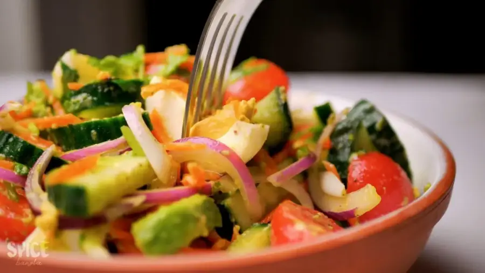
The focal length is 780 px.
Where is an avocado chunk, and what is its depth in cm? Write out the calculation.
Pixel: (175, 225)
Opposite edges: (134, 241), (217, 208)
Span in the image = sqrt((217 - 134)**2 + (241 - 208)**2) = 89 px
Actual span ~ 3.1 cm
Depth = focal length * actual span / span in the image = 780 * 3.1 / 89 = 27.2 cm
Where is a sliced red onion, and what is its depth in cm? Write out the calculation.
Pixel: (223, 164)
Opposite edges: (186, 137), (262, 207)
Span in the image = sqrt((262 - 186)**2 + (207 - 137)**2) = 103 px
Actual span ~ 4.0 cm
Depth = focal length * actual span / span in the image = 780 * 4.0 / 103 = 30.3 cm
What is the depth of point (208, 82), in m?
0.35
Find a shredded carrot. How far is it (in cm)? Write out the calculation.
Pixel: (51, 121)
Opposite edges: (19, 123), (82, 120)
Span in the image = sqrt((82 - 19)**2 + (123 - 120)**2) = 63 px
Actual span ~ 2.7 cm
Depth = focal length * actual span / span in the image = 780 * 2.7 / 63 = 33.4 cm
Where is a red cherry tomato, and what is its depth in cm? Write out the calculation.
Pixel: (381, 182)
Opposite edges: (357, 158), (402, 205)
Span in the image = sqrt((402 - 357)**2 + (205 - 158)**2) = 65 px
Actual span ~ 2.9 cm
Depth = focal length * actual span / span in the image = 780 * 2.9 / 65 = 34.8 cm
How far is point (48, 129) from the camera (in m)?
0.33
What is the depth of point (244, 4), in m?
0.33
